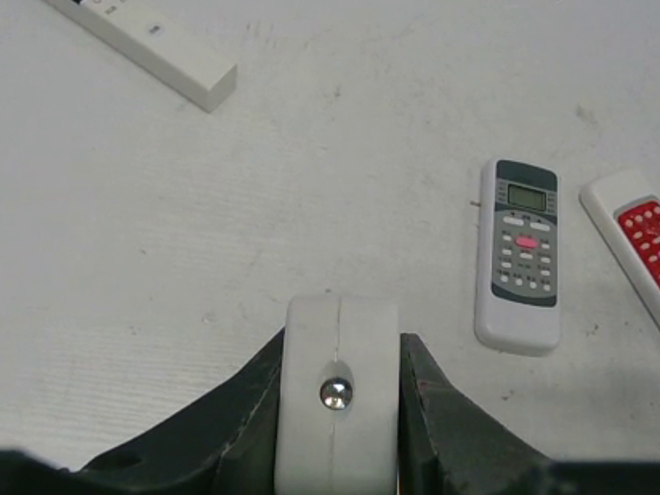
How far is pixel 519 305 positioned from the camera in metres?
0.384

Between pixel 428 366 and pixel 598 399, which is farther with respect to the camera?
pixel 598 399

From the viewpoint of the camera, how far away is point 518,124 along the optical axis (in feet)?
1.513

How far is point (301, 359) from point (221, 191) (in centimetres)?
30.7

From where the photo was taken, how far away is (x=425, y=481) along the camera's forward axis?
64 mm

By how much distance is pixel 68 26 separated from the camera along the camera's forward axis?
427mm

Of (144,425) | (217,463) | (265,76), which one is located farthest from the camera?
(265,76)

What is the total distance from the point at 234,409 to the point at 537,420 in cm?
32.1

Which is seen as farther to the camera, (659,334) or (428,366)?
(659,334)

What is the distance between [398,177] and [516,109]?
0.382 ft

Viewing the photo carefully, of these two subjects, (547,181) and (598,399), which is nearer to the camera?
(598,399)

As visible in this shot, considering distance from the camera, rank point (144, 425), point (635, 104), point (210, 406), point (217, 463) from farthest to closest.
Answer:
point (635, 104), point (144, 425), point (210, 406), point (217, 463)

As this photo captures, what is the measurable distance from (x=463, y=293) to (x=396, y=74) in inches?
6.72

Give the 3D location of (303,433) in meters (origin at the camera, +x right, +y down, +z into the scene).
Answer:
(-0.004, 0.029, 0.098)

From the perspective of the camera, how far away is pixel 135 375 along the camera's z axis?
34.6cm

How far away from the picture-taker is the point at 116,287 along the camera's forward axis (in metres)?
0.364

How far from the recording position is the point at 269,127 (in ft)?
1.388

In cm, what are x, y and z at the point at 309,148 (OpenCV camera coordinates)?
(-1.3, -6.5, 42.2)

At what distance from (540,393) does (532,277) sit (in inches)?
2.84

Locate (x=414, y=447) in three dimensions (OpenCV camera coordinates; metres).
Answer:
(0.011, 0.027, 0.083)

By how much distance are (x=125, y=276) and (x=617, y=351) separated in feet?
1.022

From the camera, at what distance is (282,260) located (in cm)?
38.7

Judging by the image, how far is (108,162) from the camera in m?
0.394
